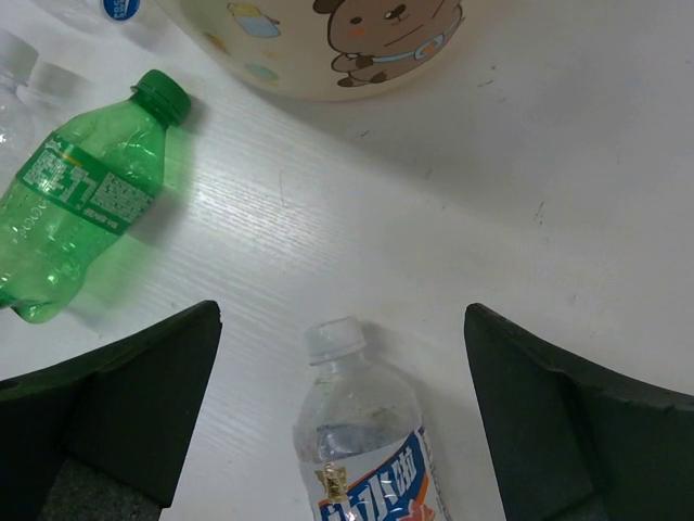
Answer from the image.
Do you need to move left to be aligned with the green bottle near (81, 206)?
yes
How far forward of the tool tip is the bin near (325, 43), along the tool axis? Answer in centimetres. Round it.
10 cm
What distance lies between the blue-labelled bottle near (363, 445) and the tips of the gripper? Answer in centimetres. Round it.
8 cm
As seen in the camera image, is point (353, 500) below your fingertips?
yes
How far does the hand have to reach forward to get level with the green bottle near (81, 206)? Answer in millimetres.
80 mm
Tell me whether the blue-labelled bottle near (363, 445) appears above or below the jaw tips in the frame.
below
